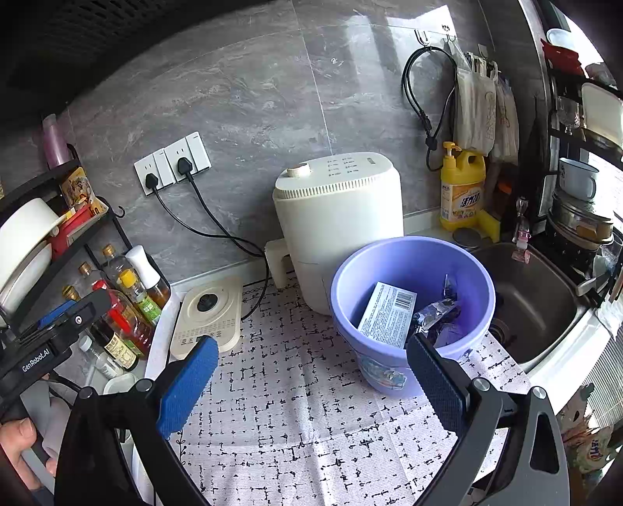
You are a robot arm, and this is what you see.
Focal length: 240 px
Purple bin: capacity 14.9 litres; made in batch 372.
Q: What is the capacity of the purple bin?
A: The purple bin has a capacity of 14.9 litres.
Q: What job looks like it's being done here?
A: Possibly putting rubbish into a bin
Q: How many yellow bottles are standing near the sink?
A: One
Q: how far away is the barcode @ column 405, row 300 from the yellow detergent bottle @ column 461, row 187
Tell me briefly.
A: The yellow detergent bottle @ column 461, row 187 and the barcode @ column 405, row 300 are 38.6 cm apart.
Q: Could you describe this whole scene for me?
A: This is a kitchen counter with a patterned white covering, set against a grey marbled wall. A white appliance and a purple bin stand in the middle, with bottles on a rack to the left and a metal sink and more kitchenware to the right. Black gripper jaws with blue pads reach in from the bottom.
